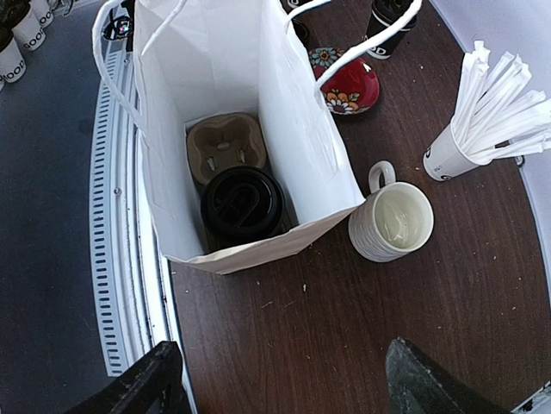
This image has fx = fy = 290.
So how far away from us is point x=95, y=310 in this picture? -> Roughly 35.6 cm.
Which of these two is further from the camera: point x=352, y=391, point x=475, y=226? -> Point x=475, y=226 is more distant.
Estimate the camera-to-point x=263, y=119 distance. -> It's about 38.4 cm away.
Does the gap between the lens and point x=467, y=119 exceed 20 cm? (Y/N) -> Y
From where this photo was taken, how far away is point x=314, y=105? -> Around 17.9 cm.
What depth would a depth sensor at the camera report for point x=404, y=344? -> It's about 8.7 cm away.
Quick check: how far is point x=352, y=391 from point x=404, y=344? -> Roughly 35.5 cm in a straight line.
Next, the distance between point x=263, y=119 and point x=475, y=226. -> Around 40.5 cm, point to point.
